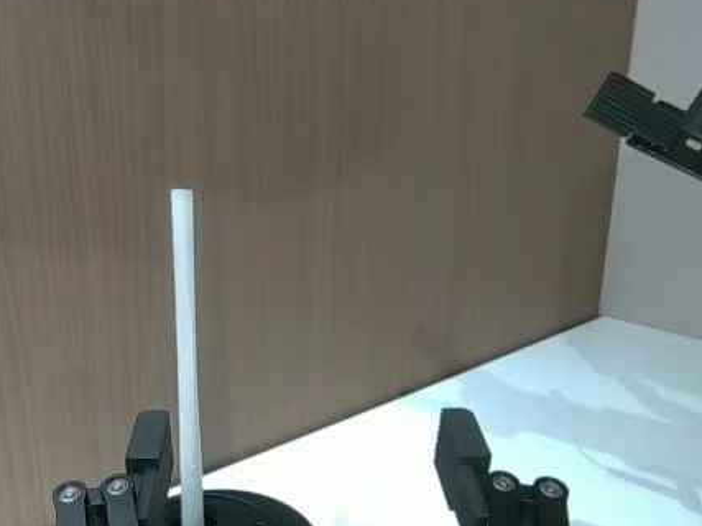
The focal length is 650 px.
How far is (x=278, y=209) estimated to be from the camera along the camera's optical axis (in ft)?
1.43

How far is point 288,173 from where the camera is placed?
43.7cm

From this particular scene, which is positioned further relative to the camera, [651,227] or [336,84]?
[651,227]

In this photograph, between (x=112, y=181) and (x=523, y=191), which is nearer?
(x=112, y=181)

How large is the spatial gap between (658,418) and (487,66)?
325mm

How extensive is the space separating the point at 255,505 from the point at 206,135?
0.780 ft

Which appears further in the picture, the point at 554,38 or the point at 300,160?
the point at 554,38

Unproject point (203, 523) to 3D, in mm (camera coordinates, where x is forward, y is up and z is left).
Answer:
(209, -87, 50)

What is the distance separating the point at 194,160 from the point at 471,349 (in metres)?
0.36

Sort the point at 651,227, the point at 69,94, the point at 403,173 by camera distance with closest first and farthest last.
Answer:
the point at 69,94 < the point at 403,173 < the point at 651,227

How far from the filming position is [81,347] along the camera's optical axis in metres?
0.35

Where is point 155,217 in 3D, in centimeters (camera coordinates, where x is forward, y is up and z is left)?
(37.3, 2.7, 11.5)

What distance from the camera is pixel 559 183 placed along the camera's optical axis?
0.69 meters

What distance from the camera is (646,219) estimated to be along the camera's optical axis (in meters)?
0.76

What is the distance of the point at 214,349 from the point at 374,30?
247mm

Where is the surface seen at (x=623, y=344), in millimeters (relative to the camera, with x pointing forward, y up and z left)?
(727, -89, -293)

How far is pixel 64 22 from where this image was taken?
0.32 meters

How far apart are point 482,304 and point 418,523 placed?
0.898ft

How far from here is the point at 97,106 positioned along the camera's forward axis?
1.105ft

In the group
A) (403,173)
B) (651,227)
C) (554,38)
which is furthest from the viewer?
(651,227)

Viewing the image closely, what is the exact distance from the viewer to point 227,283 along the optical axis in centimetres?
41.8

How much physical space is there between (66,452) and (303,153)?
0.24 meters

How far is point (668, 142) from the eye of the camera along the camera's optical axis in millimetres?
259
